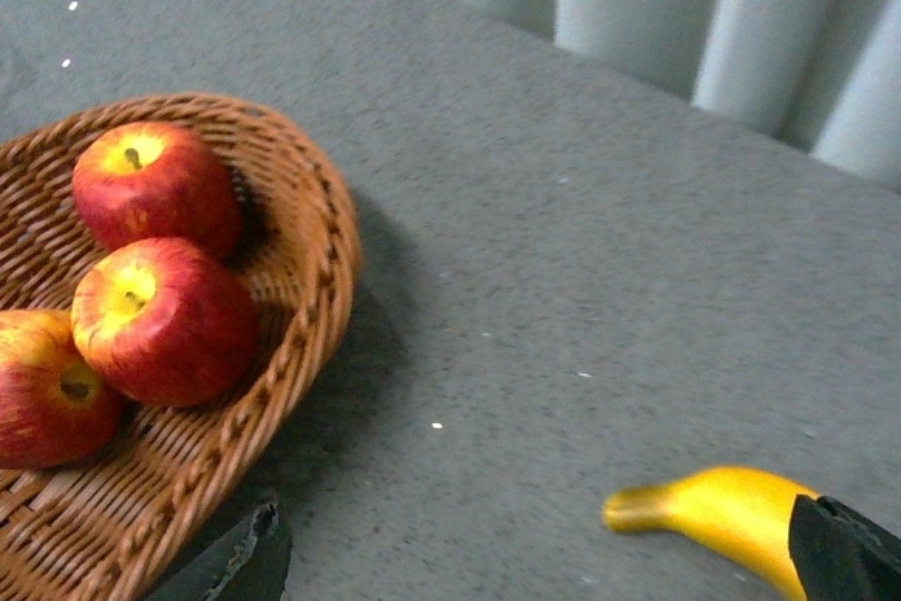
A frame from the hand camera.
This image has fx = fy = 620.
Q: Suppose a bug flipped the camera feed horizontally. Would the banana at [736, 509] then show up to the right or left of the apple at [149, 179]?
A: left
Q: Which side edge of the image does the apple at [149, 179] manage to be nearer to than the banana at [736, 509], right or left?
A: left
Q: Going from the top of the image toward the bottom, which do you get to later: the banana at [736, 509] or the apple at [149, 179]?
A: the banana
